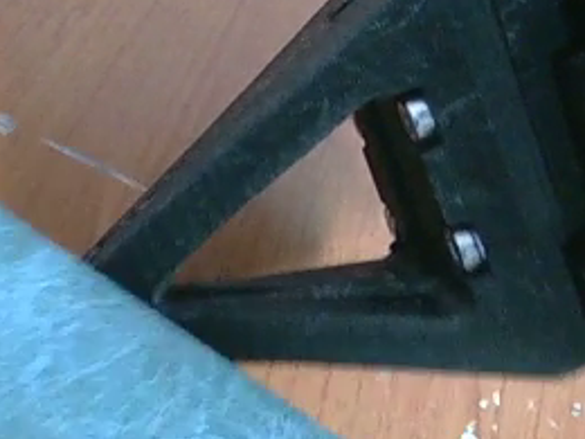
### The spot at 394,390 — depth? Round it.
Estimated at 20 cm.

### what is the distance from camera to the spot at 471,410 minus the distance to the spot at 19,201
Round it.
by 5 cm

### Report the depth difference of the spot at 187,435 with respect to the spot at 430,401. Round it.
-9 cm, approximately.

